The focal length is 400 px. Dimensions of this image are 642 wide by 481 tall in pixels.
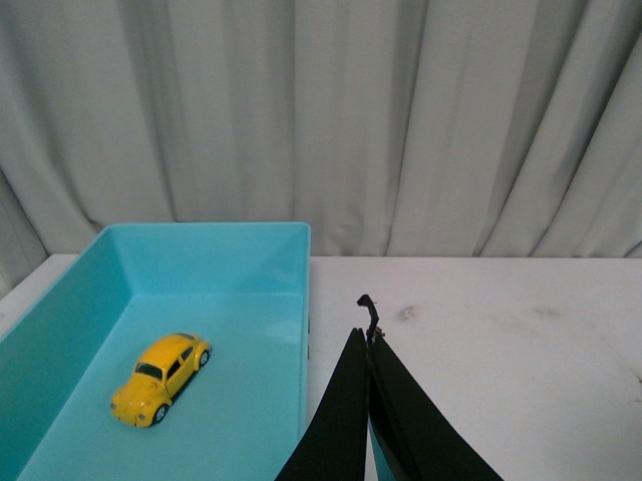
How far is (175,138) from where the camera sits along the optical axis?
0.49 meters

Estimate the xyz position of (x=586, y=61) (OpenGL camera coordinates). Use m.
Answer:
(0.288, 0.201, -0.430)

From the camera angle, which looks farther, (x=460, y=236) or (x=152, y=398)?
(x=460, y=236)

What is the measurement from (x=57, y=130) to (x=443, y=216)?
509 mm

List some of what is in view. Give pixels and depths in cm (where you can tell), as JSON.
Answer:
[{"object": "yellow beetle toy", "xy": [162, 378], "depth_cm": 36.2}, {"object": "turquoise bin", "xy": [302, 301]}]

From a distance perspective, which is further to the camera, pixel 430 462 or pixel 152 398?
pixel 152 398

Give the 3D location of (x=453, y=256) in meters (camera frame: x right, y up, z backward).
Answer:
(0.203, -0.015, -0.609)

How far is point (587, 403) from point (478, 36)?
15.20 inches

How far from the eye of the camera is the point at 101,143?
48.8cm

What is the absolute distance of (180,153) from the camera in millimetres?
505

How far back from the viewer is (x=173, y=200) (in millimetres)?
546

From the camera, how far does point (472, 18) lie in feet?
1.31

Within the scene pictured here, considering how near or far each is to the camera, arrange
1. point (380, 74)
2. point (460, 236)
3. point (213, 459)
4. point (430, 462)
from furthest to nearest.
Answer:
point (460, 236) > point (380, 74) > point (213, 459) > point (430, 462)

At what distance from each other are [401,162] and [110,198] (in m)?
0.39

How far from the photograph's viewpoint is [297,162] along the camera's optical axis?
50.2 cm

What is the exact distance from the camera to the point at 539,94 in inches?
18.39

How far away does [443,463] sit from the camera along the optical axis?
60 millimetres

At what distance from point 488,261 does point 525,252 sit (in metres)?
0.06
